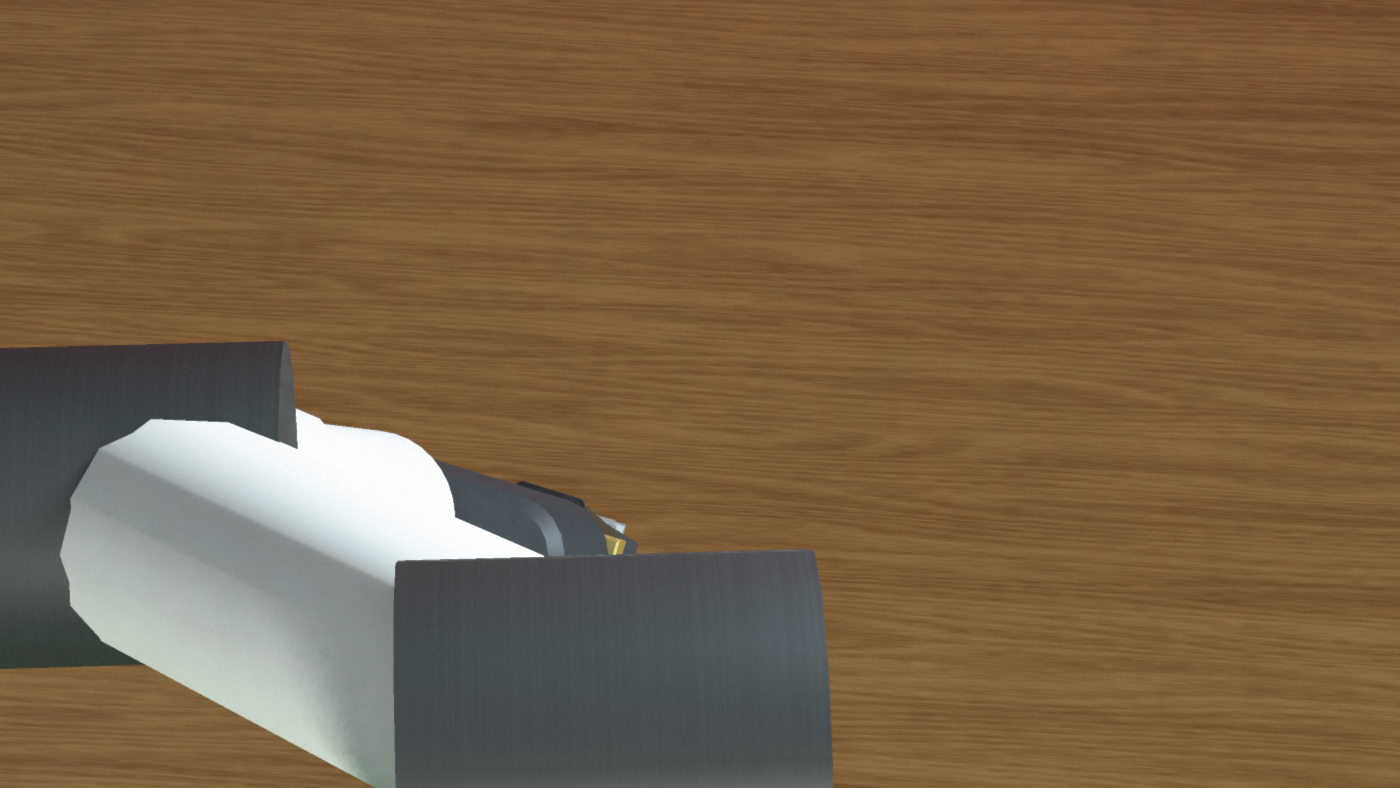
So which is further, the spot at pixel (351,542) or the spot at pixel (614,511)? the spot at pixel (614,511)
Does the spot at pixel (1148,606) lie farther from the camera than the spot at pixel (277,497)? yep
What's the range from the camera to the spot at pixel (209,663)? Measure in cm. 66.6 cm
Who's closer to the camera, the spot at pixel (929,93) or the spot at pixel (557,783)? the spot at pixel (557,783)
